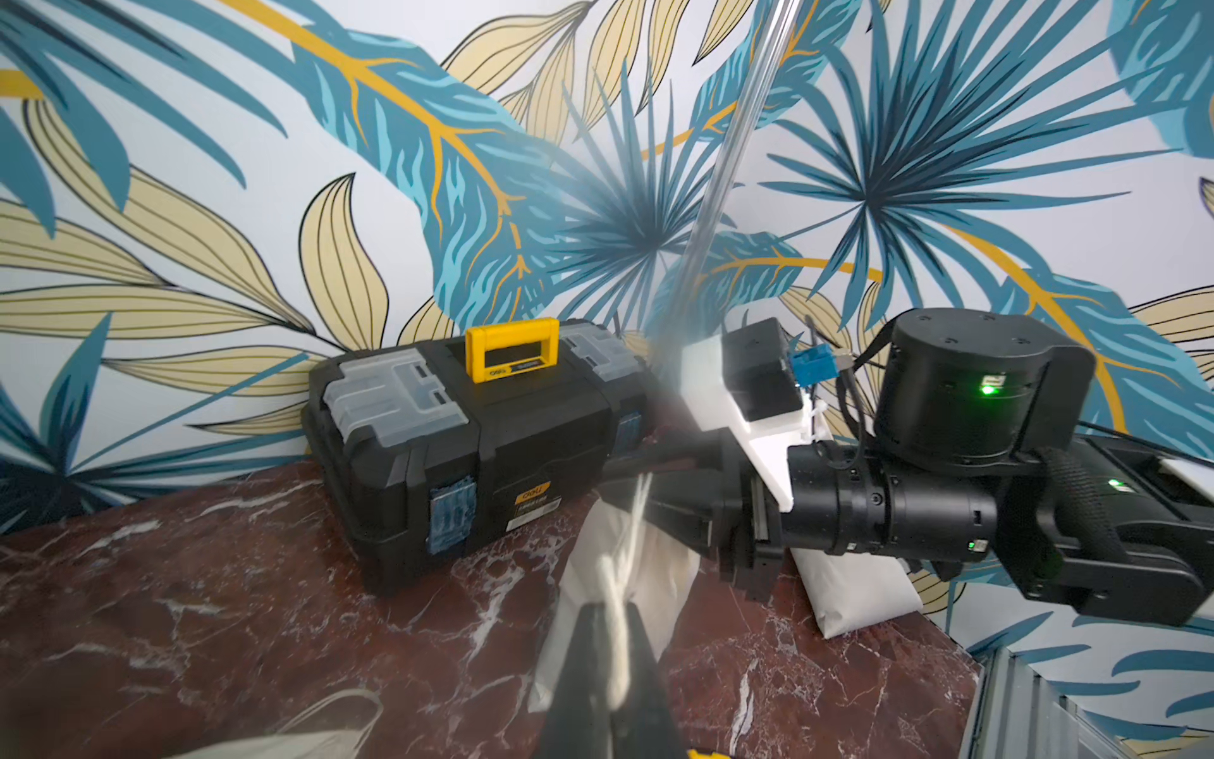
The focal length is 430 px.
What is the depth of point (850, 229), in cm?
68.5
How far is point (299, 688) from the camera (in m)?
0.38
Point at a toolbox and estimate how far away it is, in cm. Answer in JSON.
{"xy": [461, 433], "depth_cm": 41.9}
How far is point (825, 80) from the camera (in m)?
0.67
